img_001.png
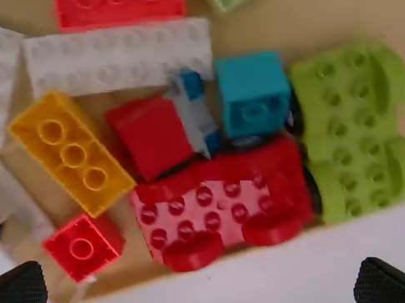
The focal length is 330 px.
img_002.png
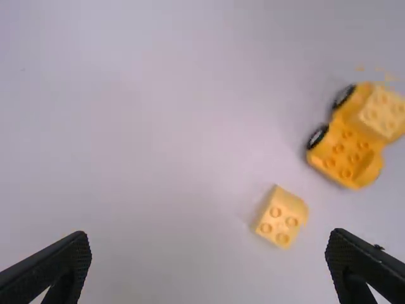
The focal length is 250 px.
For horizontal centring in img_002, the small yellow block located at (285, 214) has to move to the left.
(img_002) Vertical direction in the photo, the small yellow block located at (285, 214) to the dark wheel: up.
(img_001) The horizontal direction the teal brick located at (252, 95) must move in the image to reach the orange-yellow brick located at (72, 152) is left.
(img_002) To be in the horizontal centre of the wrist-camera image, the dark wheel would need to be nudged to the left.
